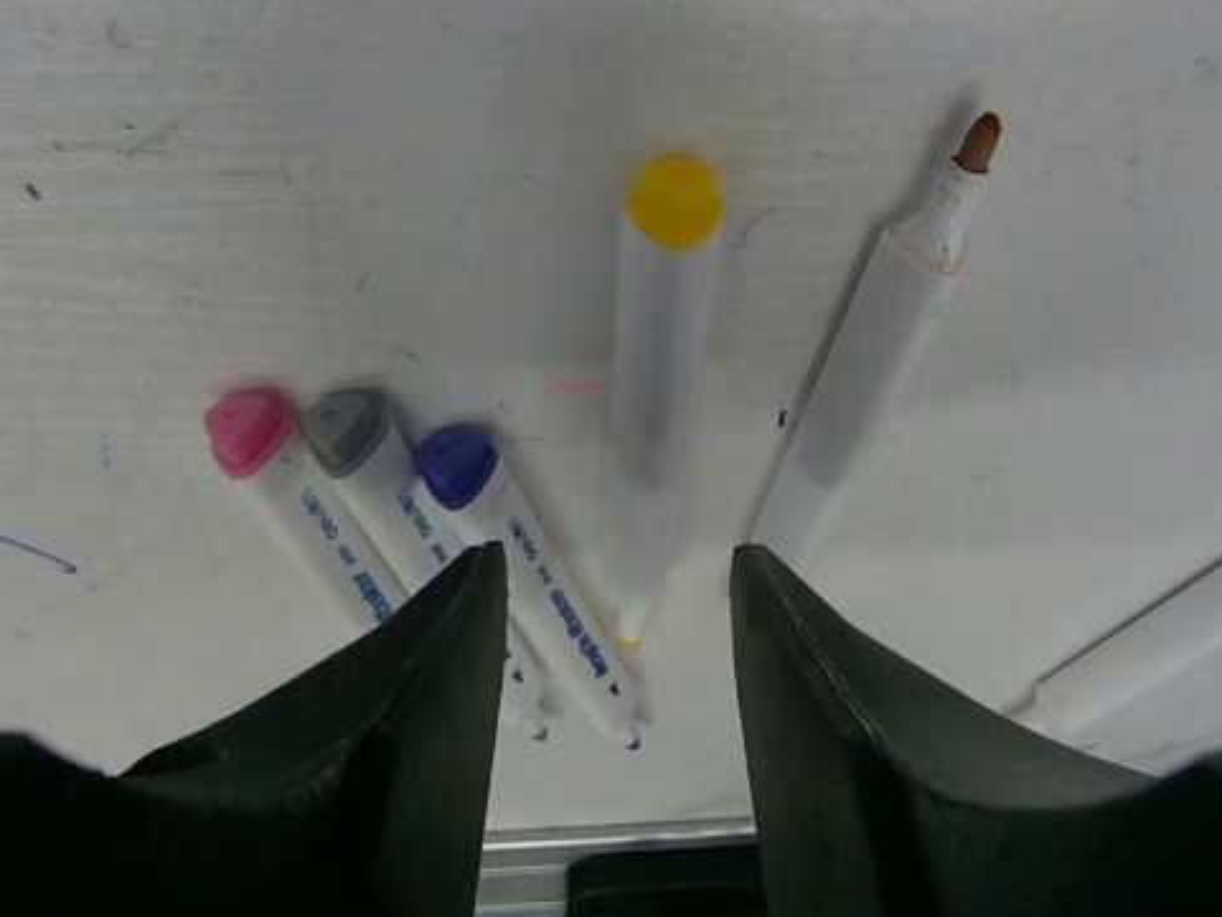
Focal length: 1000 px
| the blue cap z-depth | 159 millimetres. |
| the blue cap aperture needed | 12 millimetres. |
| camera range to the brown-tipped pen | 126 millimetres. |
